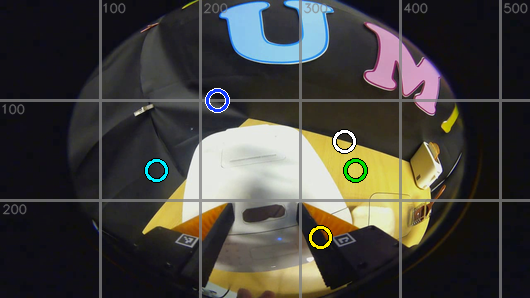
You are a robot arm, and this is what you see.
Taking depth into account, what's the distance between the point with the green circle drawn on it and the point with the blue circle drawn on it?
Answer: 0.688 m
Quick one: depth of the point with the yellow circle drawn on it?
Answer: 0.077 m
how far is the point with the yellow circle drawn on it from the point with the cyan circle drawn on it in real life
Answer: 0.822 m
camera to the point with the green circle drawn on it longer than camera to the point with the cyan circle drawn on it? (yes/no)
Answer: no
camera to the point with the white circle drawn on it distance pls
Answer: 0.515 m
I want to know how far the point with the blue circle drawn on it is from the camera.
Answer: 0.556 m
